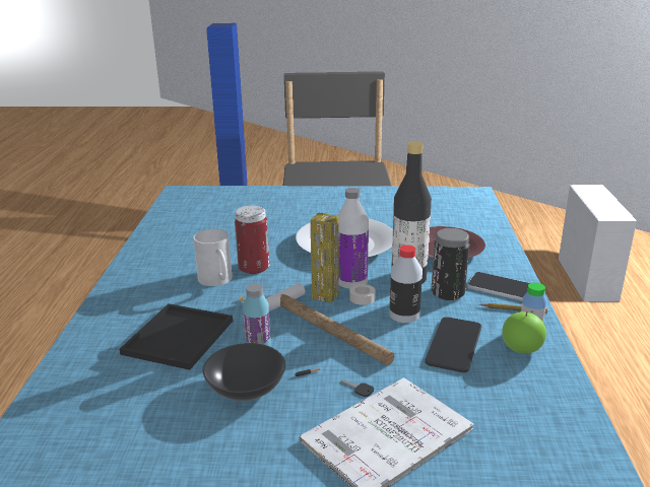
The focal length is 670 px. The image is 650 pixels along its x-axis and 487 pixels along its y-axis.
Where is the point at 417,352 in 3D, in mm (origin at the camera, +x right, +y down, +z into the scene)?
(166, 195, 1195)

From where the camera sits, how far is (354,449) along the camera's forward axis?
962 millimetres

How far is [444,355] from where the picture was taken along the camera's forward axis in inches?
46.13

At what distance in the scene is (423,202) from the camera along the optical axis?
1333 millimetres

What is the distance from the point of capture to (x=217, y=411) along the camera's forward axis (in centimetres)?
105.8

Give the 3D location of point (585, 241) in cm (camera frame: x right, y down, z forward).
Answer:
(105.9, -0.6, 271.5)

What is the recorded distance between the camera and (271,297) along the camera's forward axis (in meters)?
1.323

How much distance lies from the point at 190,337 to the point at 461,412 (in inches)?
20.13

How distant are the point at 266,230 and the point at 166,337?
1.089 ft

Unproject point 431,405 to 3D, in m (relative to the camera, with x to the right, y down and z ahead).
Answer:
(0.167, 0.254, 1.049)

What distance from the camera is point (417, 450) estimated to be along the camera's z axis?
3.147 feet

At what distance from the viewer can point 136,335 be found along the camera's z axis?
123.2 cm

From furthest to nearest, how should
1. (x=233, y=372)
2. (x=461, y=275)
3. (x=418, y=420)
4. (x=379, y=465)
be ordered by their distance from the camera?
(x=461, y=275) > (x=233, y=372) > (x=418, y=420) > (x=379, y=465)

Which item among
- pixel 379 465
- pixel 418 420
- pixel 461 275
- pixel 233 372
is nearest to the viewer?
pixel 379 465

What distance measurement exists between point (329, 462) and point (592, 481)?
362 millimetres

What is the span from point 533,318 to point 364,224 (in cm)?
37.9

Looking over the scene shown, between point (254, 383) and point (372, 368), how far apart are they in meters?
0.204

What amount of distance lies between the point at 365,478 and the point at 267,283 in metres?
0.594

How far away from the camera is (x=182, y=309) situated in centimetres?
132.0

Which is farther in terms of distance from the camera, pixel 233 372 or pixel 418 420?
pixel 233 372

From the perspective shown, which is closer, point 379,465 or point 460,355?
point 379,465

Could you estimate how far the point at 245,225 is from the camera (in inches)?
55.63
